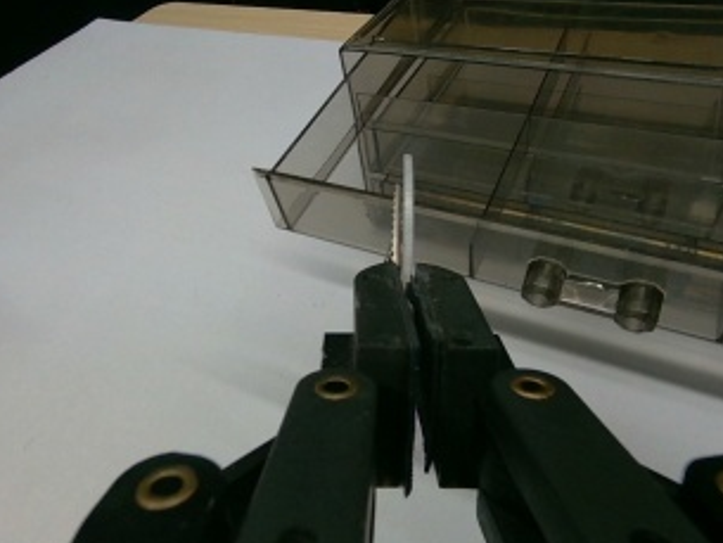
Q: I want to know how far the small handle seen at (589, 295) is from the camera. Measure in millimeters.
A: 141mm
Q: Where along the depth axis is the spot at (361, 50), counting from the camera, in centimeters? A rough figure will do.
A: 21cm
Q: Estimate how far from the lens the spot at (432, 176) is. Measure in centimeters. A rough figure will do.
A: 23cm
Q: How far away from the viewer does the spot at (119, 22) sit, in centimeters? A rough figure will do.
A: 56cm
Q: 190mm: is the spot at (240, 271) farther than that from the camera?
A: yes
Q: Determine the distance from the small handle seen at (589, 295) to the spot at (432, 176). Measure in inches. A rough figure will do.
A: 4in
